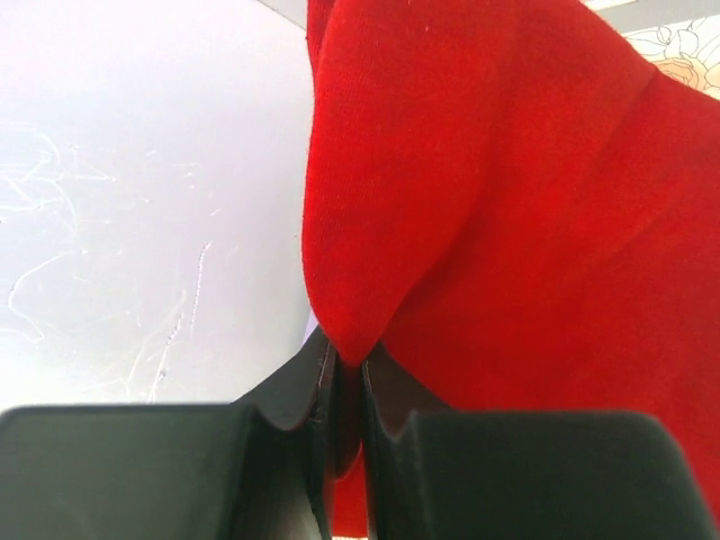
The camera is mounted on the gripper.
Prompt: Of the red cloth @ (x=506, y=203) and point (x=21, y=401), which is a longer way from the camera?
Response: Point (x=21, y=401)

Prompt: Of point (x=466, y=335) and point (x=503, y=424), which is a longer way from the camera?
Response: Point (x=466, y=335)

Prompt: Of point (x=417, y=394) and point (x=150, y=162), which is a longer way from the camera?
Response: Point (x=150, y=162)

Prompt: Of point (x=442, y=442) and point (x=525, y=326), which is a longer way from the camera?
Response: Point (x=525, y=326)

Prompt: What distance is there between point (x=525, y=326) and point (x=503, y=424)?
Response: 15.3 cm

